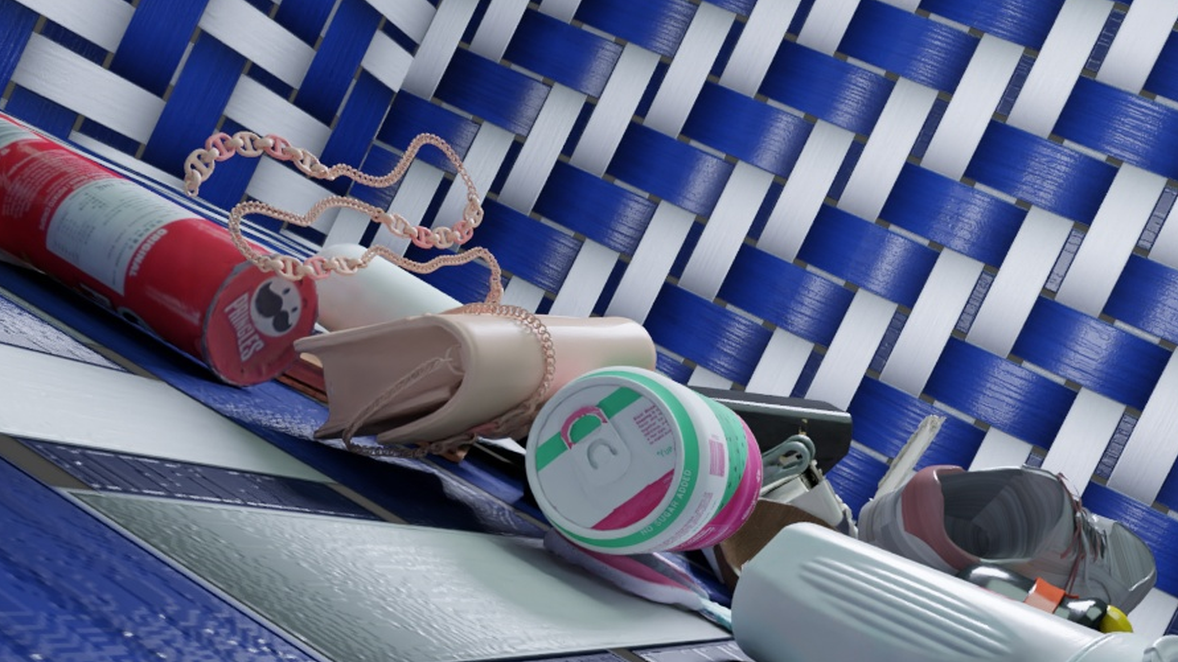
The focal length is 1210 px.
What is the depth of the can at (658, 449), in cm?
62.1
